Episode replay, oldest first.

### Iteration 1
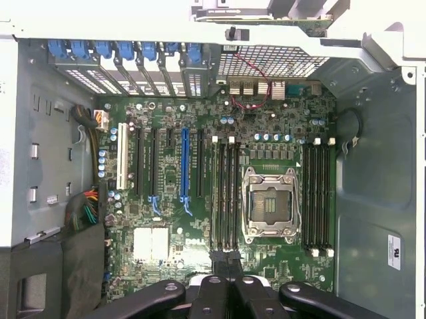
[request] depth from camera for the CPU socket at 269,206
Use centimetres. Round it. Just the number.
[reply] 36
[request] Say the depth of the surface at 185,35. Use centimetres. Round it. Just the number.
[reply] 21

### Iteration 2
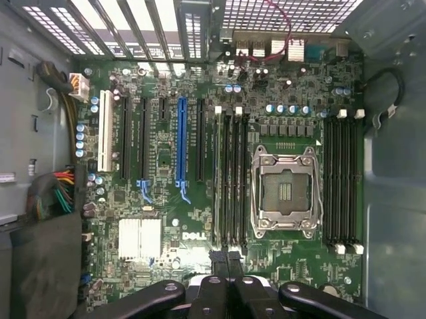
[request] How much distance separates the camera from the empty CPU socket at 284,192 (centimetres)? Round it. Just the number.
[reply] 29
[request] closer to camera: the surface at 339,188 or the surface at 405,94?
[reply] surface at 405,94
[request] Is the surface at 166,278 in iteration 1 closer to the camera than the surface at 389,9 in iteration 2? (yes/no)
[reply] no
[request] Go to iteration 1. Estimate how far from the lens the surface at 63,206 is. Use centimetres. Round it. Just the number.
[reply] 28
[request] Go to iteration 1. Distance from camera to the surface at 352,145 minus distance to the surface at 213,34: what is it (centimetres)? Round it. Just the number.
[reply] 12
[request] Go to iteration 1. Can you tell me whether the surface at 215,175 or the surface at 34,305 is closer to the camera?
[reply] surface at 34,305
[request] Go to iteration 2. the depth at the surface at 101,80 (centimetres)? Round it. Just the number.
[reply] 29
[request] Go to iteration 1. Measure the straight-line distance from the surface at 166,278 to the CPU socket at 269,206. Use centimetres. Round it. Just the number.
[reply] 17
